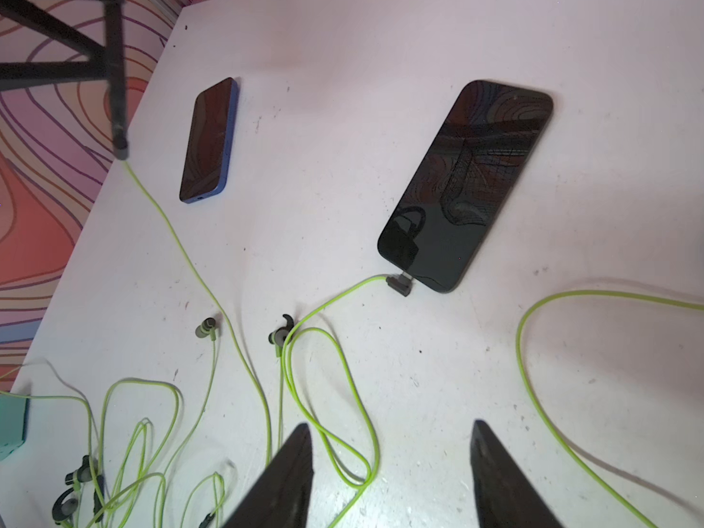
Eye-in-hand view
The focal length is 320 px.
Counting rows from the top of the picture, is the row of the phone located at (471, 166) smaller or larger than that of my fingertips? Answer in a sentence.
The row number is smaller for the phone located at (471, 166).

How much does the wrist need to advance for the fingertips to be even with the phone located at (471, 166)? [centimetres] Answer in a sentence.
Depth-wise, along the approach, the phone located at (471, 166) lies in front of the fingers by 17.7 centimetres.

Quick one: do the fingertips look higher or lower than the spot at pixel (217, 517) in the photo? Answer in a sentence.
In the photo, the fingertips appear higher than the spot at pixel (217, 517).

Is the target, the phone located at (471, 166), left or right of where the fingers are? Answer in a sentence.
Relative to my fingers, the phone located at (471, 166) is on my right.

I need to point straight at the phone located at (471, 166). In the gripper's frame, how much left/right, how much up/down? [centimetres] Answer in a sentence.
In the tool frame, pointing the fingers straight at the phone located at (471, 166) calls for a shift of 5.5 centimetres right and 3.8 centimetres up.

